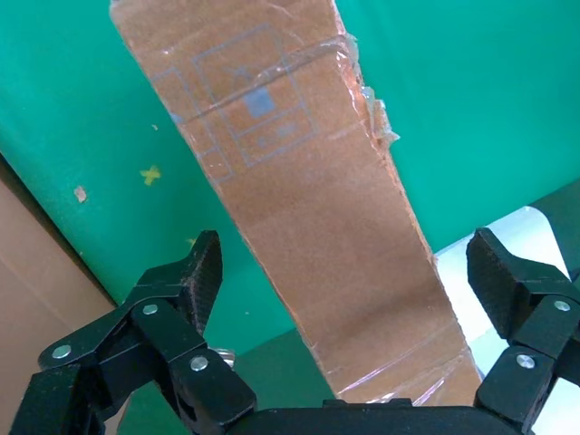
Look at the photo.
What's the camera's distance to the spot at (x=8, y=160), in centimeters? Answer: Depth: 36.6 cm.
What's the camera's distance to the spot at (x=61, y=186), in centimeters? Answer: Depth: 37.6 cm.
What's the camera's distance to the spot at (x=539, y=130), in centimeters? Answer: Depth: 38.8 cm.
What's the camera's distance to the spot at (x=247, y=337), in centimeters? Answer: Depth: 44.4 cm.
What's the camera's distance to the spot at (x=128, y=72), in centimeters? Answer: Depth: 34.6 cm.
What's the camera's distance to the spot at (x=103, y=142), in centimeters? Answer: Depth: 36.5 cm.
